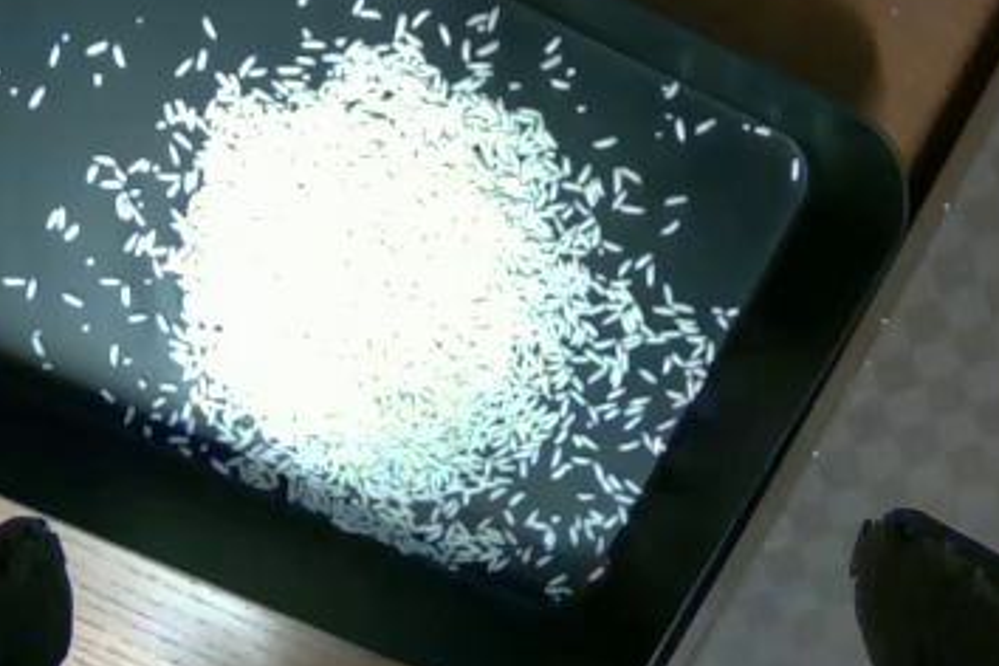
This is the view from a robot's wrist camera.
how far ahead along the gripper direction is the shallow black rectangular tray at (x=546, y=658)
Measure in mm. Still 122 millimeters.
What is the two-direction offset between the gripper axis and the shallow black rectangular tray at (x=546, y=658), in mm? The sideways and vertical offset from the gripper's axis to the shallow black rectangular tray at (x=546, y=658) is 28 millimeters to the right and 164 millimeters down.
